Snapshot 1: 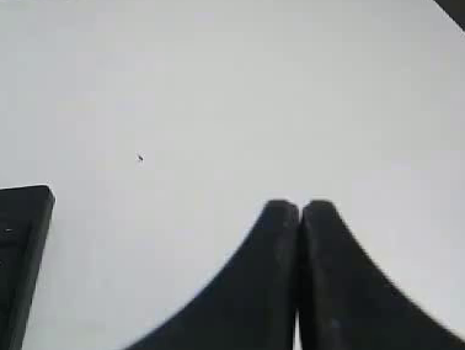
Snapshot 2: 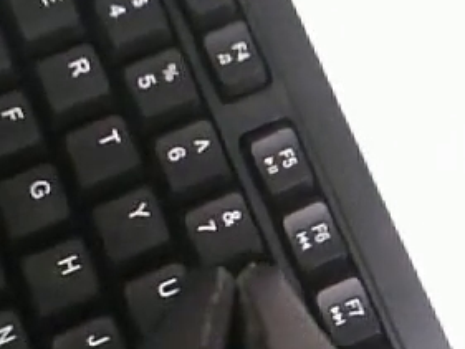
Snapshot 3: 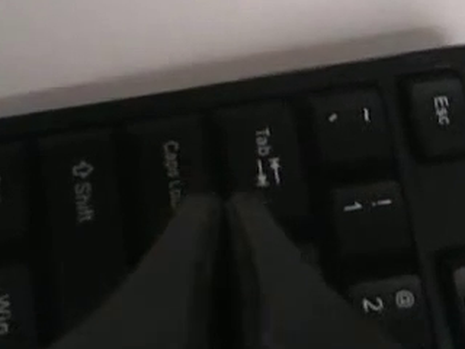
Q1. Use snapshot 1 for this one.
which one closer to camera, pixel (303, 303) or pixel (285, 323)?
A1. pixel (285, 323)

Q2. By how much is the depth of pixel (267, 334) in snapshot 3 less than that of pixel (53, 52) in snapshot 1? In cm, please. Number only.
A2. 47.4

